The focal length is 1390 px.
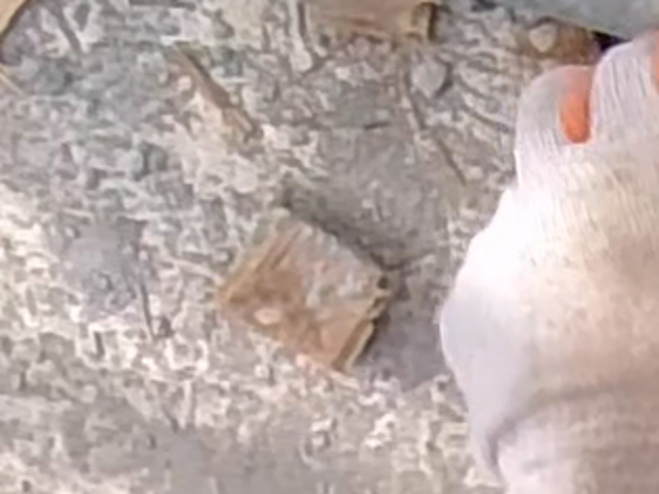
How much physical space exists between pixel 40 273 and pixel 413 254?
0.396 ft

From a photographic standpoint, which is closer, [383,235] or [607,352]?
[607,352]

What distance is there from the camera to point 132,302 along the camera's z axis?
17.64 inches

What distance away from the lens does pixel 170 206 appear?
44.5 centimetres

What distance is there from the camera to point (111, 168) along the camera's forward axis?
1.459 ft

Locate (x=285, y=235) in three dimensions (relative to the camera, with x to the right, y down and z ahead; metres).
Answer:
(-0.013, -0.003, 0.418)

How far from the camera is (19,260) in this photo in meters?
0.45

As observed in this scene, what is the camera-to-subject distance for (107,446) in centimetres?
45.3

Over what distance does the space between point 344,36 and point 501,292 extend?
12.9cm

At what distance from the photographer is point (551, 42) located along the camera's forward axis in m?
0.42

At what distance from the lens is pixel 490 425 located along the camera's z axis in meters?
0.35

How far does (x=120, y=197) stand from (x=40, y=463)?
9.2 centimetres

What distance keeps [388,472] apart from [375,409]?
21 mm

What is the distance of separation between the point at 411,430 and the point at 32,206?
14.2 centimetres

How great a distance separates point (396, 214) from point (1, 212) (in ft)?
0.42

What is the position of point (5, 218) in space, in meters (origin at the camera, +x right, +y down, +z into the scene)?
(-0.105, -0.009, 0.448)

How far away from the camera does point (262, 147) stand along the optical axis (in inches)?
17.45

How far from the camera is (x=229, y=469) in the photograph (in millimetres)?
452

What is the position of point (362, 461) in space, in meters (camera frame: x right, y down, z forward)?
(0.011, 0.070, 0.448)
